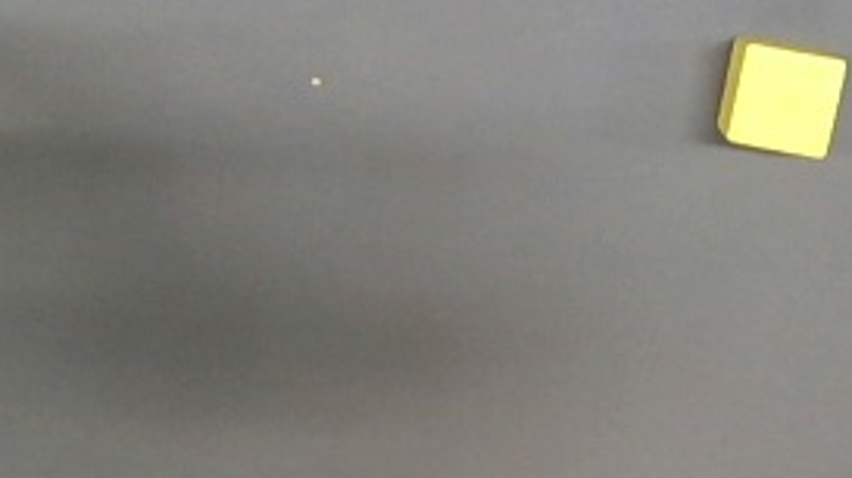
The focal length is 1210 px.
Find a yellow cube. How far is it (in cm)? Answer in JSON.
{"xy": [784, 89], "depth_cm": 58.4}
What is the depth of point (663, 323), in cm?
66.0
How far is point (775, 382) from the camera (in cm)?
66.6
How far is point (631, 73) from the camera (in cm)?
63.0
